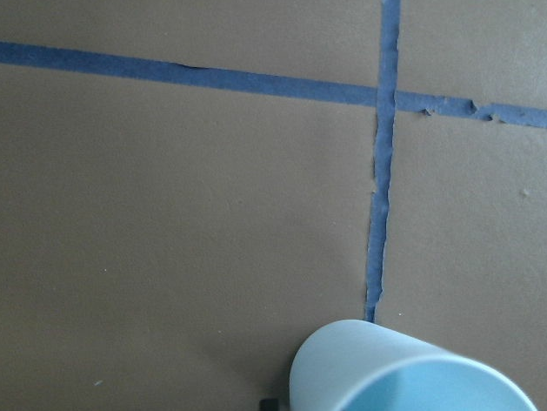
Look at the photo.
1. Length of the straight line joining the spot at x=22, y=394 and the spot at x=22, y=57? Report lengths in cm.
14.8 centimeters.
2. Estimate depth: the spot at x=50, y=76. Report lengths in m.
0.181 meters.
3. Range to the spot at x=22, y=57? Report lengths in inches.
7.0 inches.
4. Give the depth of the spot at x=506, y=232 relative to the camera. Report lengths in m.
0.212 meters.
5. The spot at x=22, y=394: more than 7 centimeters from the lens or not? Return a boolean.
True
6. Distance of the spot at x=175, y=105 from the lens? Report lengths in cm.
18.9 centimeters.
